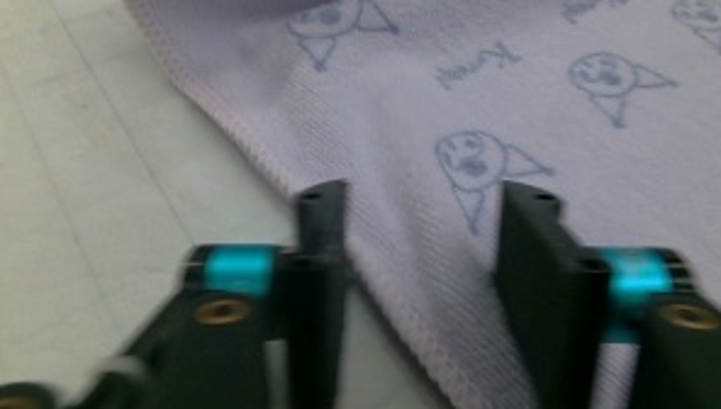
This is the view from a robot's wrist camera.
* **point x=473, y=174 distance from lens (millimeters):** 114
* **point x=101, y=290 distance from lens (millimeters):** 109
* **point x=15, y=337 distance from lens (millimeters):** 102
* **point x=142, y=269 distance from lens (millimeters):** 112
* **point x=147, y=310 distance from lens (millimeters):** 107
